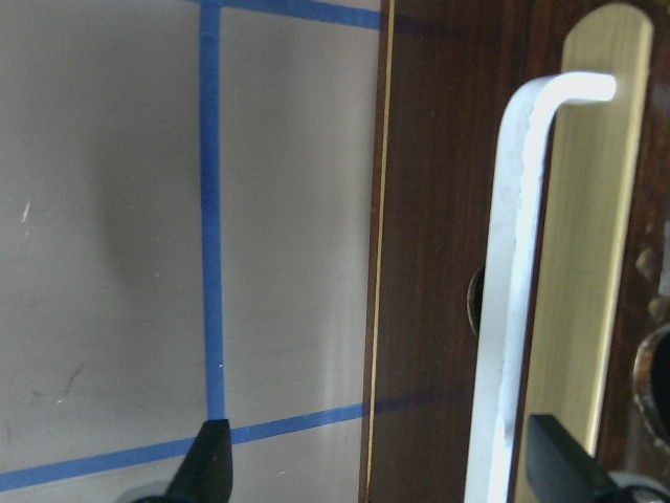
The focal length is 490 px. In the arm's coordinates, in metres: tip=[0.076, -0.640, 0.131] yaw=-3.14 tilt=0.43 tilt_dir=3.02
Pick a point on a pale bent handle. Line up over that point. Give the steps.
Pale bent handle: at (519, 263)
Spot straight below the gripper: (264, 319)
Gap right in the picture ≈ 0.035 m
Gap up in the picture ≈ 0.056 m
Picture right, in the arm's axes = (cos(yaw), sin(yaw)) = (cos(-3.14), sin(-3.14)) = (-1.000, -0.002)
Picture up, in the arm's axes = (-sin(yaw), cos(yaw)) = (0.002, -1.000)
Move = gap right · picture right + gap up · picture up = 0.035 · (-1.000, -0.002) + 0.056 · (0.002, -1.000) = (-0.035, -0.056) m
Target = tip + move = (0.076, -0.640) + (-0.035, -0.056) = (0.041, -0.696) m
Distance to move = √((-0.035)² + (-0.056)²) = 0.066 m
Already lined up (within 0.02 m)? 0.066 ≥ 0.02, so no
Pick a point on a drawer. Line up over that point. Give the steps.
Drawer: at (441, 210)
Spot straight below the gripper: (264, 319)
Gap right in the picture ≈ 0.069 m
Gap up in the picture ≈ 0.065 m
Picture right, in the arm's axes = (cos(yaw), sin(yaw)) = (cos(-3.14), sin(-3.14)) = (-1.000, -0.002)
Picture up, in the arm's axes = (-sin(yaw), cos(yaw)) = (0.002, -1.000)
Move = gap right · picture right + gap up · picture up = 0.069 · (-1.000, -0.002) + 0.065 · (0.002, -1.000) = (-0.069, -0.065) m
Target = tip + move = (0.076, -0.640) + (-0.069, -0.065) = (0.007, -0.705) m
Distance to move = √((-0.069)² + (-0.065)²) = 0.095 m
Already lined up (within 0.02 m)? 0.095 ≥ 0.02, so no
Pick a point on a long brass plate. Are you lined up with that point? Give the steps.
Long brass plate: at (587, 210)
Spot straight below the gripper: (264, 319)
Gap right in the picture ≈ 0.060 m
Gap up in the picture ≈ 0.070 m
Picture right, in the arm's axes = (cos(yaw), sin(yaw)) = (cos(-3.14), sin(-3.14)) = (-1.000, -0.002)
Picture up, in the arm's axes = (-sin(yaw), cos(yaw)) = (0.002, -1.000)
Move = gap right · picture right + gap up · picture up = 0.060 · (-1.000, -0.002) + 0.070 · (0.002, -1.000) = (-0.060, -0.070) m
Target = tip + move = (0.076, -0.640) + (-0.060, -0.070) = (0.016, -0.710) m
Distance to move = √((-0.060)² + (-0.070)²) = 0.092 m
Lined up (within 0.02 m)? 0.092 ≥ 0.02, so no
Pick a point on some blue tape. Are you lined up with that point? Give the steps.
Blue tape: at (210, 210)
Spot straight below the gripper: (264, 319)
Gap right in the picture ≈ -0.027 m
Gap up in the picture ≈ 0.065 m
Picture right, in the arm's axes = (cos(yaw), sin(yaw)) = (cos(-3.14), sin(-3.14)) = (-1.000, -0.002)
Picture up, in the arm's axes = (-sin(yaw), cos(yaw)) = (0.002, -1.000)
Move = gap right · picture right + gap up · picture up = -0.027 · (-1.000, -0.002) + 0.065 · (0.002, -1.000) = (0.027, -0.065) m
Target = tip + move = (0.076, -0.640) + (0.027, -0.065) = (0.103, -0.705) m
Distance to move = √(0.027² + (-0.065)²) = 0.070 m
Lined up (within 0.02 m)? 0.070 ≥ 0.02, so no
